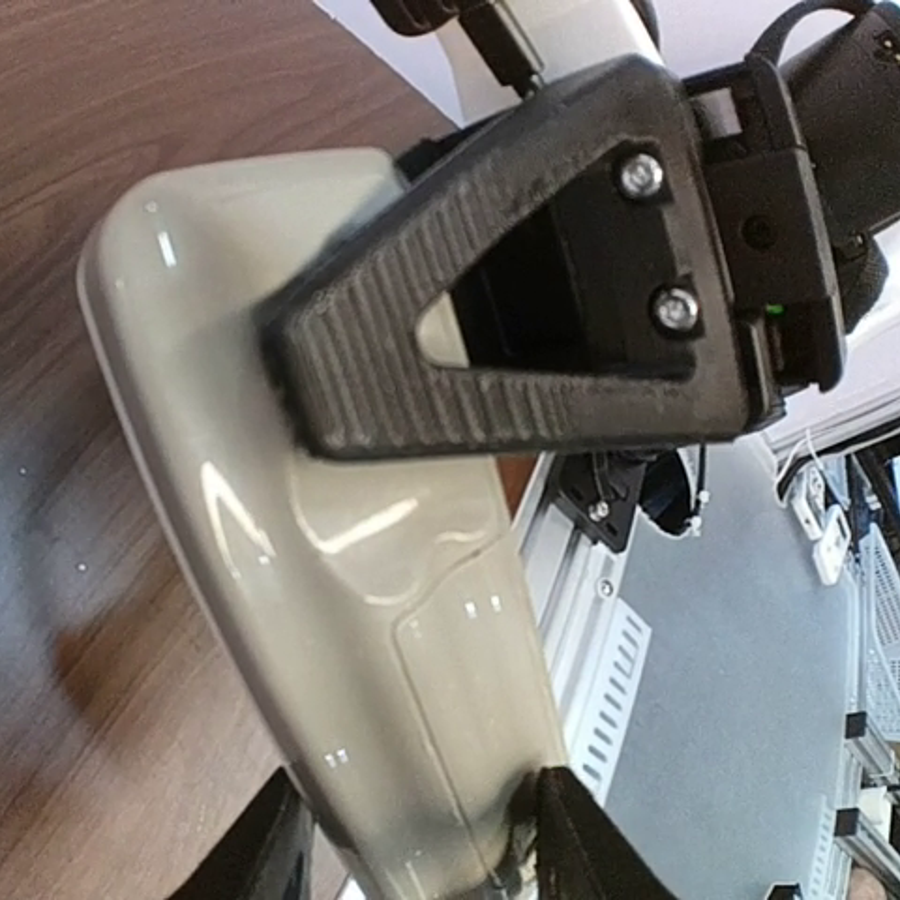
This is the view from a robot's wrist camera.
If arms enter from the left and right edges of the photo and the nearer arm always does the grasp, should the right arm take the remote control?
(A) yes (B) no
(B) no
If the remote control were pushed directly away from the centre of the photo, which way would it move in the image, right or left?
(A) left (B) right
(A) left
